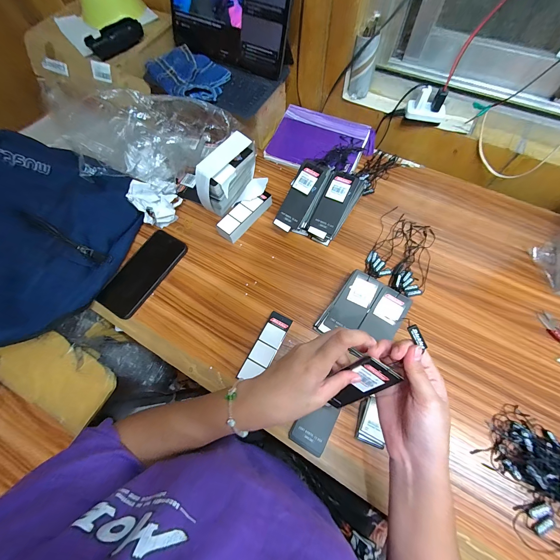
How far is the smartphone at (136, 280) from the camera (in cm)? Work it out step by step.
Opposite edges: (174, 237), (110, 311)
Physical span across the line of sight ≈ 18.3 cm
Span in the image = √((174 − 110)² + (311 − 237)²) = 98 px
Focal length ≈ 250 px
Depth = focal length × physical span ÷ span in the image = 250 × 18.3 ÷ 98 = 46.7 cm
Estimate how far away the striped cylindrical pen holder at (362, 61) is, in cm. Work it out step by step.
Opposite edges: (375, 11), (358, 100)
Physical span across the line of sight ≈ 18.0 cm
Span in the image = √((375 − 358)² + (100 − 11)²) = 91 px
Depth = focal length × physical span ÷ span in the image = 250 × 18.0 ÷ 91 = 49.5 cm
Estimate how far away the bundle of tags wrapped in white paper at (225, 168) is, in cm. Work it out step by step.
Opposite edges: (253, 142), (200, 202)
Physical span across the line of sight ≈ 15.7 cm
Span in the image = √((253 − 200)² + (202 − 142)²) = 80 px
Depth = focal length × physical span ÷ span in the image = 250 × 15.7 ÷ 80 = 49.1 cm
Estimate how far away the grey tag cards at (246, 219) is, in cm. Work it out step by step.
Opposite edges: (222, 236), (267, 191)
Physical span across the line of sight ≈ 12.5 cm
Span in the image = √((267 − 222)² + (236 − 191)²) = 64 px
Depth = focal length × physical span ÷ span in the image = 250 × 12.5 ÷ 64 = 48.8 cm
